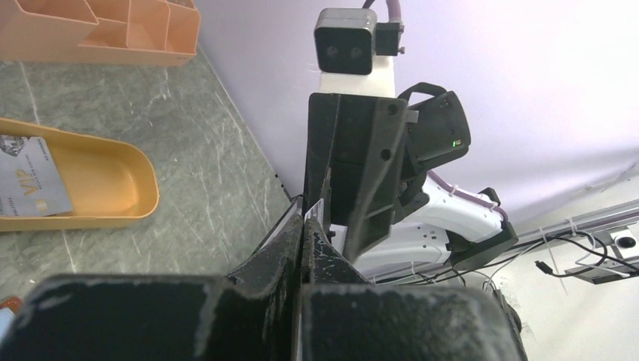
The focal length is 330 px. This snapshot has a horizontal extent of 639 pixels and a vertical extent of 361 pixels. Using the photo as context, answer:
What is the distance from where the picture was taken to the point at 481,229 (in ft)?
1.548

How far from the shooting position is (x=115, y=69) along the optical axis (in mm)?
493

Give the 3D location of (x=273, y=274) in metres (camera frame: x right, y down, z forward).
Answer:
(-0.011, 0.023, 0.080)

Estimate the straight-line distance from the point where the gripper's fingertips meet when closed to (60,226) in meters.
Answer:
0.320

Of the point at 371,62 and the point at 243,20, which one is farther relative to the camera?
the point at 243,20

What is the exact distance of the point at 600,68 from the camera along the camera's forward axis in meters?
0.640

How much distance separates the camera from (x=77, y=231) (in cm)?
36.1

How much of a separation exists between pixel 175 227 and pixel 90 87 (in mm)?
227

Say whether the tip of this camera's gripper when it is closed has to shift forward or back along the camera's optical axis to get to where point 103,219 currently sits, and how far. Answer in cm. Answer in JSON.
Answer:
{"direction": "forward", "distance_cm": 20.6}

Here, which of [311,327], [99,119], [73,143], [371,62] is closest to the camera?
[311,327]

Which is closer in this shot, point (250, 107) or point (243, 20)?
point (243, 20)

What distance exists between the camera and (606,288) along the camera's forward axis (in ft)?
3.079

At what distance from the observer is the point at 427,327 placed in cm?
3.1

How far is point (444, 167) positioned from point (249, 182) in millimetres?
459

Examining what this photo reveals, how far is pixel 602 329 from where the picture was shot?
3.247 feet

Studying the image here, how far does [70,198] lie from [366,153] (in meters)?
0.338

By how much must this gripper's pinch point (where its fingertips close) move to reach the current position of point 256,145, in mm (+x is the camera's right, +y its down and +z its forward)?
(-140, -105, 620)

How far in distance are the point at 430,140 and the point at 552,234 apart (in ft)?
1.936

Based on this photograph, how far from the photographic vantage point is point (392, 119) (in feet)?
0.724

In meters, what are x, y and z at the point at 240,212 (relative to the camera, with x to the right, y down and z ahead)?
(-0.148, 0.057, 0.621)

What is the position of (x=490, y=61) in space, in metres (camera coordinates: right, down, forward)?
(0.352, -0.249, 0.661)

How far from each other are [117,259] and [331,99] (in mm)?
332

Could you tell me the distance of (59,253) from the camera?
1.105 feet

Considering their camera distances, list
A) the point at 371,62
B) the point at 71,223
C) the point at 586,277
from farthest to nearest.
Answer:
the point at 586,277 → the point at 71,223 → the point at 371,62

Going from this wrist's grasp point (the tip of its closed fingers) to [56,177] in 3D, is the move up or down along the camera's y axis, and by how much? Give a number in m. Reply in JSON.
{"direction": "up", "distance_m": 0.023}

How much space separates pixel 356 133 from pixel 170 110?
44.2cm
